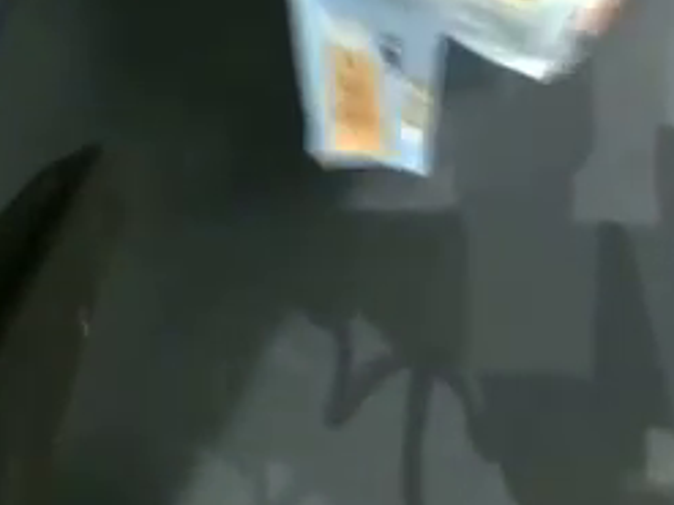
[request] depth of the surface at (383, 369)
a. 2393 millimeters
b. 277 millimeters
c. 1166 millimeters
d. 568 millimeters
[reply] b
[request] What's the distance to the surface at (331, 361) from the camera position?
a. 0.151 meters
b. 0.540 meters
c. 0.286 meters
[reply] c
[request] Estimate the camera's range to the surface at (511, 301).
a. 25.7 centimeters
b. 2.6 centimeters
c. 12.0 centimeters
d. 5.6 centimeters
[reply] a
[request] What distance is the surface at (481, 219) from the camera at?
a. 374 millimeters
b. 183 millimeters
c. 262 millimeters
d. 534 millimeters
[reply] c
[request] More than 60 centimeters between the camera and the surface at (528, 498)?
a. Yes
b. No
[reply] b
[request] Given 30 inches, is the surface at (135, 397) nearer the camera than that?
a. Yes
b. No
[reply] a
